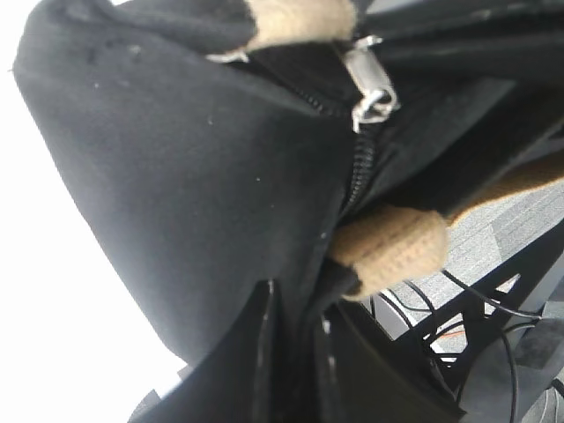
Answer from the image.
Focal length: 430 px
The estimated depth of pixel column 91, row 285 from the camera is twenty-nine centimetres.
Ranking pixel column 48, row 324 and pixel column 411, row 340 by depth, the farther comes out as pixel column 411, row 340.
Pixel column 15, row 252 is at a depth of twenty-seven centimetres.
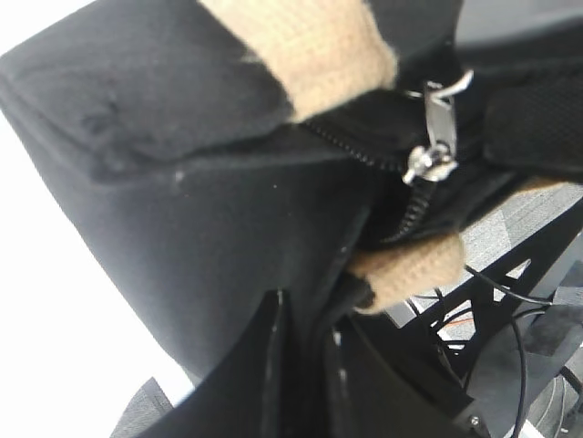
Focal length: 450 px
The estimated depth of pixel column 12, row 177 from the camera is twenty-six centimetres.
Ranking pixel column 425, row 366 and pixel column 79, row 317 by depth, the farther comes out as pixel column 425, row 366.
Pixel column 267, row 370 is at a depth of nine centimetres.
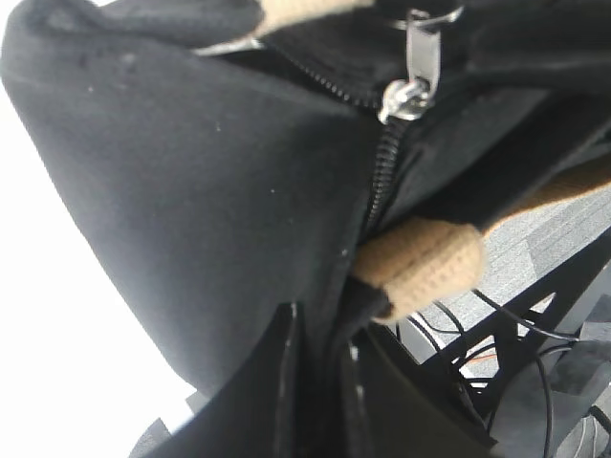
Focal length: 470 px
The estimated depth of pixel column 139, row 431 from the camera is thirty-one centimetres.
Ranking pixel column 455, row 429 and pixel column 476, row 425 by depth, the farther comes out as pixel column 476, row 425.
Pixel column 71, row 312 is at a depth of twenty-eight centimetres.
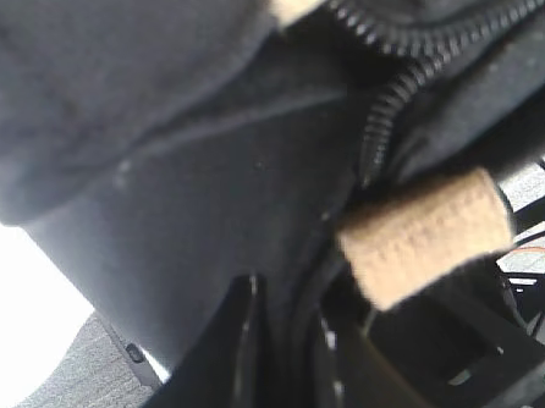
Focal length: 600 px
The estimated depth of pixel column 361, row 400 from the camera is eight centimetres.
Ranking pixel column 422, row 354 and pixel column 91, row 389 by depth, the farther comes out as pixel column 91, row 389.
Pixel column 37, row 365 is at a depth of thirty centimetres.
